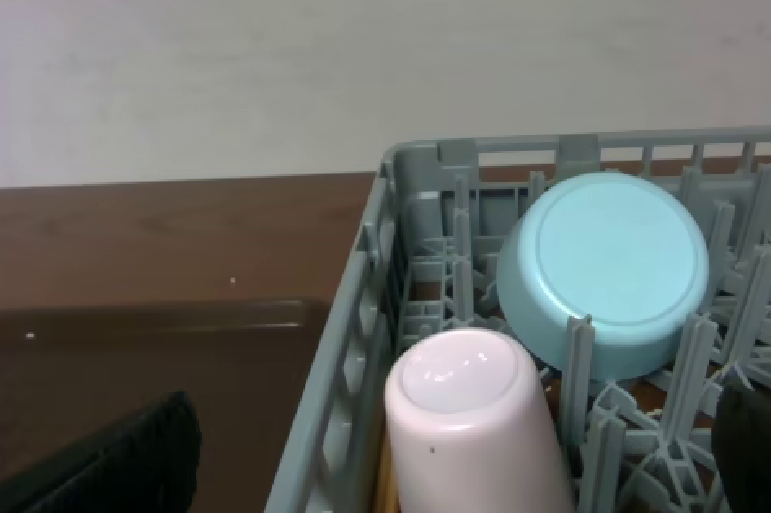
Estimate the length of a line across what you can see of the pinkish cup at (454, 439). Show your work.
Physical span ≈ 5.8 cm
Edge pixels: (391, 449), (552, 426)
Span in the image = √((552 − 391)² + (449 − 426)²) = 163 px
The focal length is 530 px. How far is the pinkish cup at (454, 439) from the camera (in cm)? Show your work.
Depth = focal length × physical span / span in the image = 530 × 5.8 / 163 = 18.9 cm
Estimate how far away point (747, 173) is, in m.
0.41
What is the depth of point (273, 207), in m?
0.56
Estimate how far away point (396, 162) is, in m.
0.40
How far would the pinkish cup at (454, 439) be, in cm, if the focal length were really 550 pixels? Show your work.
Depth = focal length × physical span / span in the image = 550 × 5.8 / 163 = 19.6 cm
